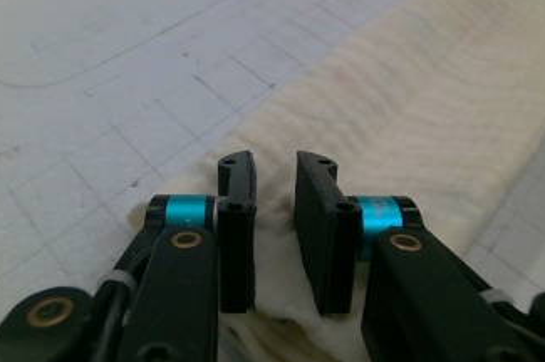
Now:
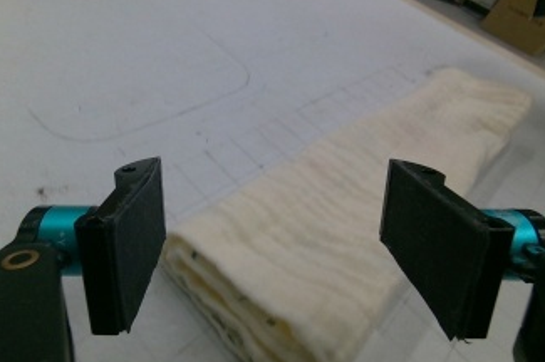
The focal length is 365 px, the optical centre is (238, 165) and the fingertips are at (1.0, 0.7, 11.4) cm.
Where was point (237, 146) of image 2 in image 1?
[238, 63]
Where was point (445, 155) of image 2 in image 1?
[537, 39]
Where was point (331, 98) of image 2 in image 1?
out of view
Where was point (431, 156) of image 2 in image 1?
[516, 44]
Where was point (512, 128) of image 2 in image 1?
out of view
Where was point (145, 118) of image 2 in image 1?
[115, 45]
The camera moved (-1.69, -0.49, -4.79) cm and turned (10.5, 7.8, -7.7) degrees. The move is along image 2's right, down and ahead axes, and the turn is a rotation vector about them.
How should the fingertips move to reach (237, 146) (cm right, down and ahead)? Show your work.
Match in image 1: (238, 63)
Lens distortion: small
Without the rotation = (238, 63) rotated by (-10.5, -7.8, 7.7) degrees = (198, 129)
Parallax in x = 198 - 237 = -39 px
Pixels from centre = 198 - 238 = -40 px
Depth = (focal length * move right - pixels from centre * move ahead) / parallax = (365 * (-1.69) - (-40) * (-4.79)) / (-39) = (-616.85 - 191.6) / (-39) = -808.45 / (-39) = 20.7 cm
Right of the camera = (x - centre x) * depth / focal length = (237 - 238) * 20.7 / 365 = -0.1 cm
Down from the camera = (y - centre y) * depth / focal length = (146 - 165) * 20.7 / 365 = -1.1 cm
Offset = (right, down, depth) - fingertips = (-0.1, -1.1, 20.7) - (1.0, 0.7, 11.4) = (-1.1, -1.8, 9.3) cm
Between the fingers? no
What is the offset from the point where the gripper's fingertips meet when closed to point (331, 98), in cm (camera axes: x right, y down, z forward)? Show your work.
Match in image 1: out of view, so can't triangulate
Estimated depth ≈ 26.7 cm
Right of the camera = (x - centre x) * depth / focal length = (331 - 238) * 26.7 / 365 = 6.8 cm
Down from the camera = (y - centre y) * depth / focal length = (98 - 165) * 26.7 / 365 = -4.9 cm
Offset = (right, down, depth) - fingertips = (6.8, -4.9, 26.7) - (1.0, 0.7, 11.4) = (5.8, -5.6, 15.3) cm
Between the fingers? no
